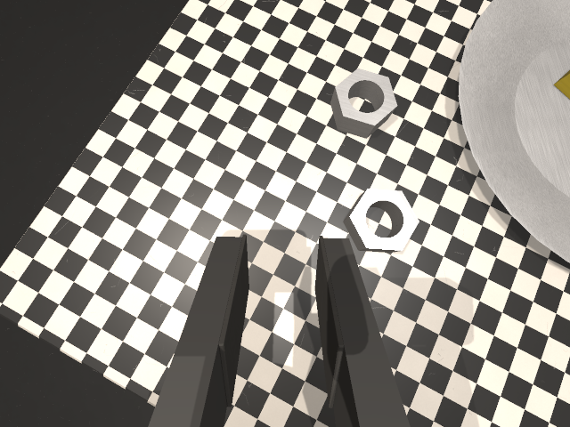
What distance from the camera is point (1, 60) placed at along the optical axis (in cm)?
115.6

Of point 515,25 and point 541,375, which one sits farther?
point 515,25

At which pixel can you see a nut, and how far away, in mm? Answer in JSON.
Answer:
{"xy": [396, 215], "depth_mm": 201}

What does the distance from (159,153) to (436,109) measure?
0.208 meters

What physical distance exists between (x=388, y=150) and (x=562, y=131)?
0.425ft

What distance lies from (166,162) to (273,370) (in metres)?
0.159

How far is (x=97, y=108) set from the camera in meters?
1.126

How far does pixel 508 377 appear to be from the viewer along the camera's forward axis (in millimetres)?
194

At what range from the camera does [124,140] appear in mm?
220

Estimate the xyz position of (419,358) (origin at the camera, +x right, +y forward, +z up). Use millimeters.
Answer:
(86, 195, -93)

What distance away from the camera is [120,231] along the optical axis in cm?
20.7

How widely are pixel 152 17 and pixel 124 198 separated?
1325mm

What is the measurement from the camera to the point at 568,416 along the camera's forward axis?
190 millimetres

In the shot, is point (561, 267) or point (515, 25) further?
point (515, 25)

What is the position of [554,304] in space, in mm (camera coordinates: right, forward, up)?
(181, 204, -61)

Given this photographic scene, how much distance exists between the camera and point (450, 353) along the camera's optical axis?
19.6 centimetres

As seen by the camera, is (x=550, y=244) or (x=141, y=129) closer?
(x=550, y=244)

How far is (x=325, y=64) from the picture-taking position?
23.5cm
